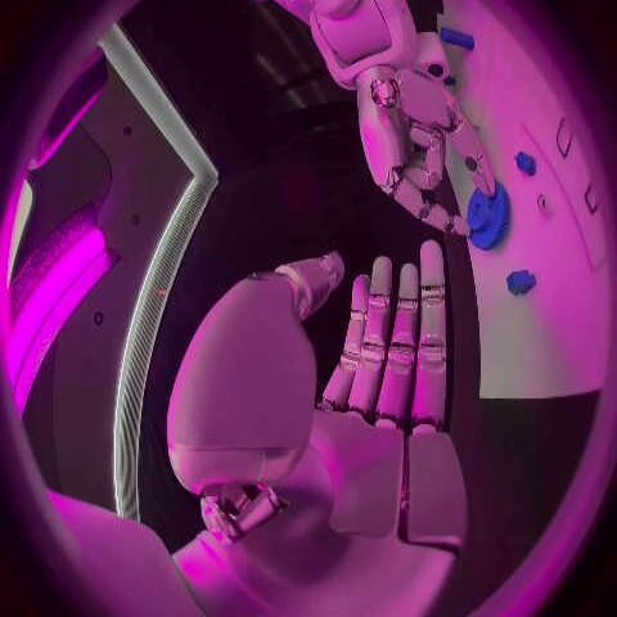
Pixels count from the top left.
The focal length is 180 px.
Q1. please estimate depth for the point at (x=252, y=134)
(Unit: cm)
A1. 108.7 cm

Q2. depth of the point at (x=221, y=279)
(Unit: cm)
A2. 90.9 cm

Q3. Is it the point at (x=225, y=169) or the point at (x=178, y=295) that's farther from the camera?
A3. the point at (x=225, y=169)

